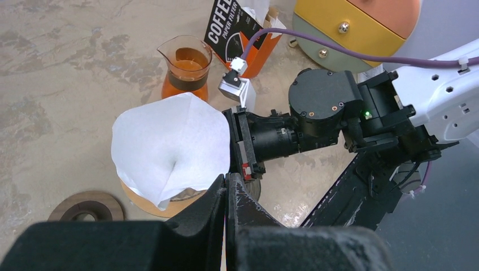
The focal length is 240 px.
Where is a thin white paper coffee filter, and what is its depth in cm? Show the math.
Position in the image: (170, 140)
Edge pixels: (116, 167), (228, 128)
Span in pixels = sqrt((228 - 116)^2 + (167 - 128)^2) = 119 px
Actual span ≈ 10.5 cm
Distance from the camera = focal length * actual span / span in pixels = 240 * 10.5 / 119 = 21.2 cm
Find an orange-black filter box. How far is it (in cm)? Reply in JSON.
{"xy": [233, 26], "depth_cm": 47.0}
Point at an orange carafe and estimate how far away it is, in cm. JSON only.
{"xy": [185, 51], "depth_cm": 39.6}
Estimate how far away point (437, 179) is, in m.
0.562
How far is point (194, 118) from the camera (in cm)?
23.5
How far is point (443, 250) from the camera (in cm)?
48.9
